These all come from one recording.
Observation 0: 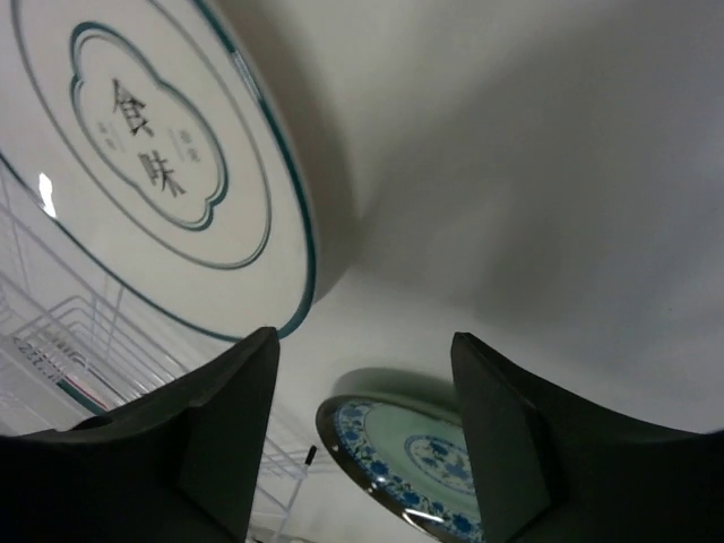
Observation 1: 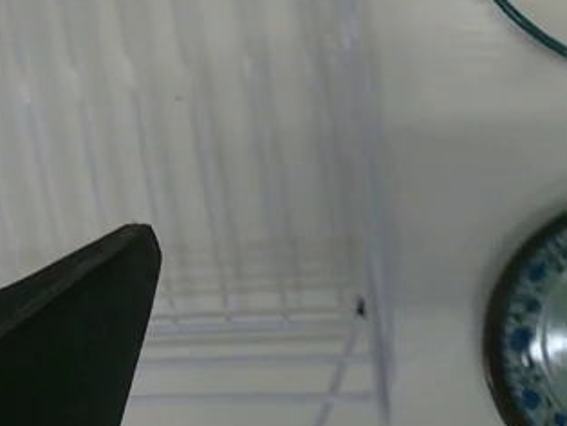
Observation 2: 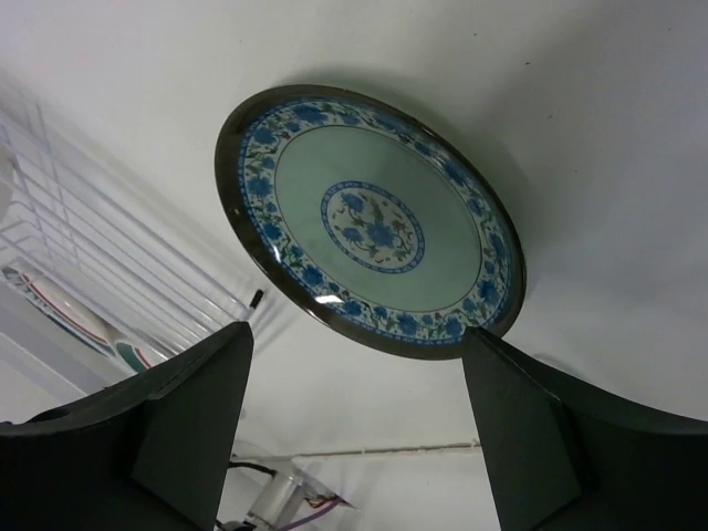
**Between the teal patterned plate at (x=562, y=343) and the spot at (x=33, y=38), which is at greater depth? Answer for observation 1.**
The spot at (x=33, y=38)

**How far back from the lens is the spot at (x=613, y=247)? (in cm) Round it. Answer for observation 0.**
Roughly 12 centimeters

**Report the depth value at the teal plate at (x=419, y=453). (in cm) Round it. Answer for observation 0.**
Roughly 25 centimeters

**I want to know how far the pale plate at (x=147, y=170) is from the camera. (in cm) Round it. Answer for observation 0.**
Roughly 21 centimeters

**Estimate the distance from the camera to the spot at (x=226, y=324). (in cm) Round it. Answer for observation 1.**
Roughly 39 centimeters

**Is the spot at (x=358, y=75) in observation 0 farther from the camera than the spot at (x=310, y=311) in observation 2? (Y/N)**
N

